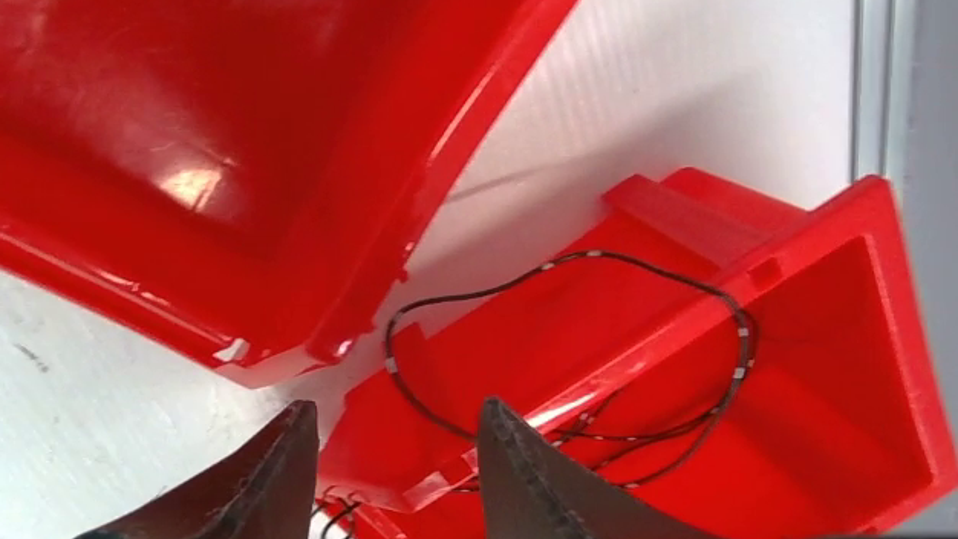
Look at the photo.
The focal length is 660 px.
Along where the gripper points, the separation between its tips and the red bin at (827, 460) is 1.2 in.
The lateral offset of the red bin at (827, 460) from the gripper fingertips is 6.0 in to the right.
